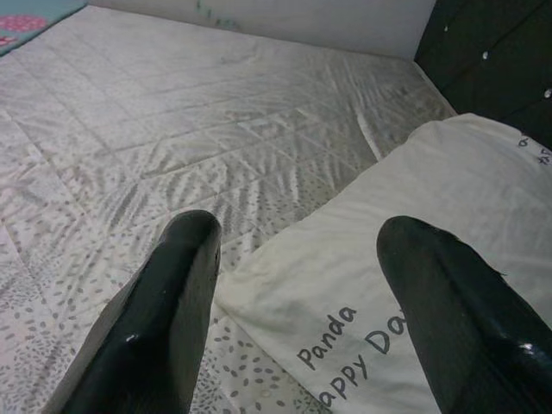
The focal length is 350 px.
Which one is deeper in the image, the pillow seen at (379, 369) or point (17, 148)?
point (17, 148)

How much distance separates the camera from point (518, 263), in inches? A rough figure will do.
~15 inches

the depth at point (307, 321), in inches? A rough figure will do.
~15 inches

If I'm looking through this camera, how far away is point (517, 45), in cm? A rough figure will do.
~85 centimetres

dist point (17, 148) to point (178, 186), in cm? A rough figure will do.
~30 centimetres

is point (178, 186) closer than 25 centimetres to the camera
no

